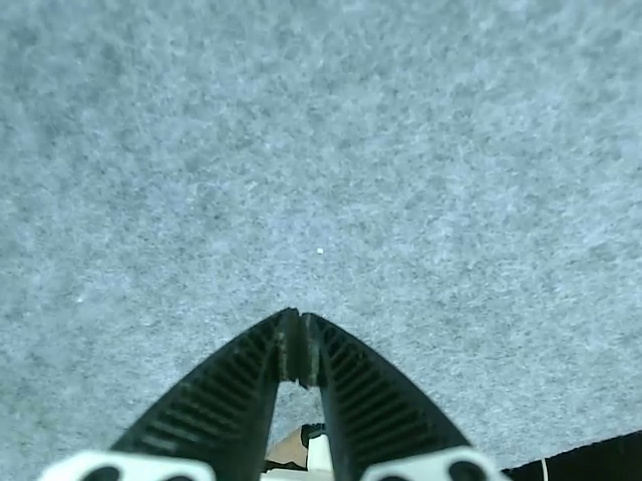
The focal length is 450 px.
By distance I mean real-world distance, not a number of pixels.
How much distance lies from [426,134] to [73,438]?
0.234 meters

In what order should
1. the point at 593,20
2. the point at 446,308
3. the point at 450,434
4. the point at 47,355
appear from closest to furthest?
the point at 450,434, the point at 593,20, the point at 446,308, the point at 47,355

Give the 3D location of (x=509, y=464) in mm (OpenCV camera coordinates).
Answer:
(90, 114, 232)

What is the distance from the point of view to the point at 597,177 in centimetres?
14.1

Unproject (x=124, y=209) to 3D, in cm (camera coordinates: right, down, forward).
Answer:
(-7.2, -1.1, 15.6)

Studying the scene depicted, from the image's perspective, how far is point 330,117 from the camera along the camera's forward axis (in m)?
0.134

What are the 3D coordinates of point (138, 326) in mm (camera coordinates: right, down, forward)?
(-80, 35, 188)

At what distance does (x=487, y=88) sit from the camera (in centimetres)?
12.7

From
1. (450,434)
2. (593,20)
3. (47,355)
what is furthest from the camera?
(47,355)

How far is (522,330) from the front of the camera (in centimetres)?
17.9

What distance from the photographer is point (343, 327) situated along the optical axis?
182mm

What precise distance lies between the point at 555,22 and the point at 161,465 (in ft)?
0.439

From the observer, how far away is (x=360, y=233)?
157 millimetres

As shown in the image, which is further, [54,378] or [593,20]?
[54,378]

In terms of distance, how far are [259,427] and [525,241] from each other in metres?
0.109

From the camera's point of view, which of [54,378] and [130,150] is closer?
[130,150]

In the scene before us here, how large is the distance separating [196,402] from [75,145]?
3.84 inches

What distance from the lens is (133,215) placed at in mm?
158

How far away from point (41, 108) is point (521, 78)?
141mm

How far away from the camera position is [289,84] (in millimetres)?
130

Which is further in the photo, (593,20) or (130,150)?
(130,150)

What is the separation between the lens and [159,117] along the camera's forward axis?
0.137m

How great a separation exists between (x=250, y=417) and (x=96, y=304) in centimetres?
12.0
